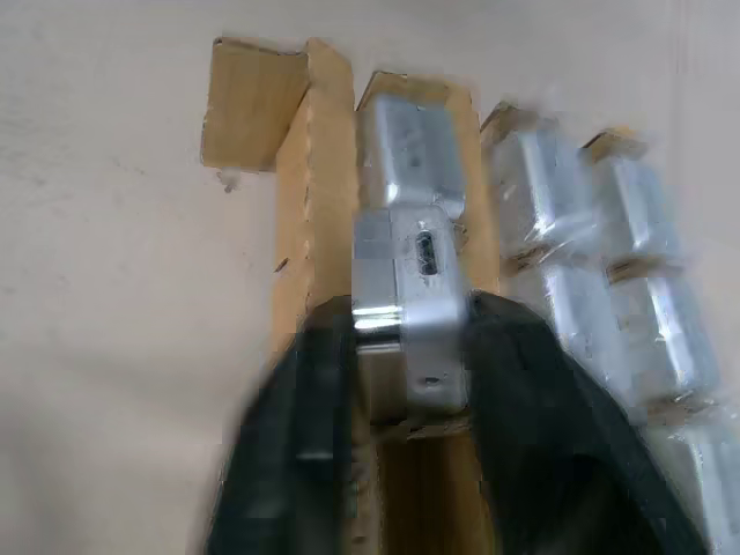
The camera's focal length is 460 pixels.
Q: Distance from camera: which is greater, the spot at (328, 349) or the spot at (195, 224)?
A: the spot at (195, 224)
Q: From where this photo was taken, how far away is the silver-grey boxy cameras located at (585, 303)? Measure in inches. No need to be exact.
A: 5 inches
Q: Okay, the spot at (306, 52) versus the spot at (230, 456): which one's closer to the camera?
A: the spot at (230, 456)
Q: the depth at the spot at (288, 261)? Measure in inches. No need to be exact.
A: 5 inches
